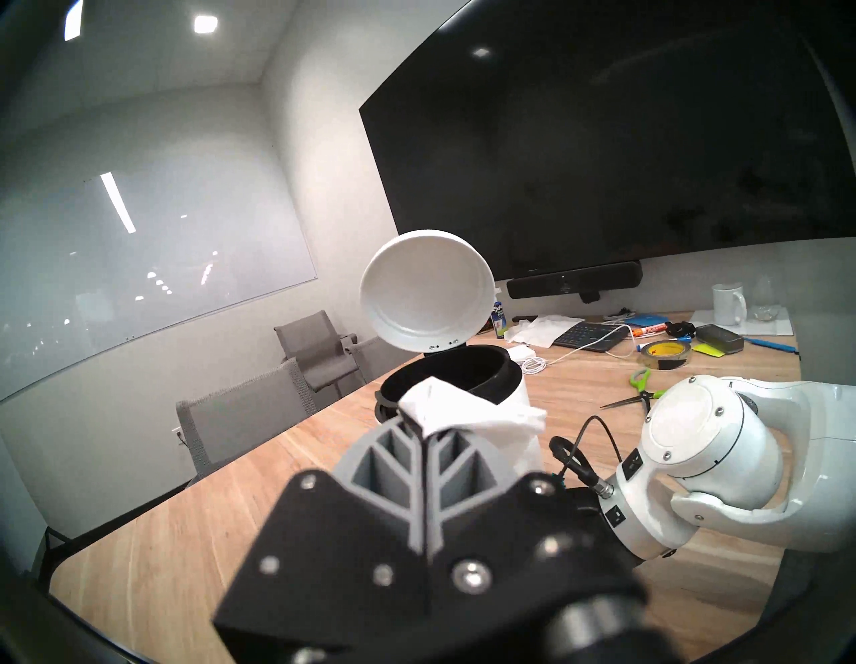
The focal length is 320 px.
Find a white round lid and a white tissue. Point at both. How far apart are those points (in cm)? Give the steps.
White round lid: at (426, 286), depth ≈ 43.8 cm
White tissue: at (438, 406), depth ≈ 12.4 cm
Offset across the image ≈ 8.8 cm
Depth offset = 43.8 - 12.4 = 31.4 cm
Straight-line distance = √(offset across the image² + depth offset²) = √(8.8² + 31.4²) = 32.6 cm
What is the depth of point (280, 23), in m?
1.85
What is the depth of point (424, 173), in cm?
132.4
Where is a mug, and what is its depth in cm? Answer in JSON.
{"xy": [729, 303], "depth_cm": 70.5}
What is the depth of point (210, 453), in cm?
102.1
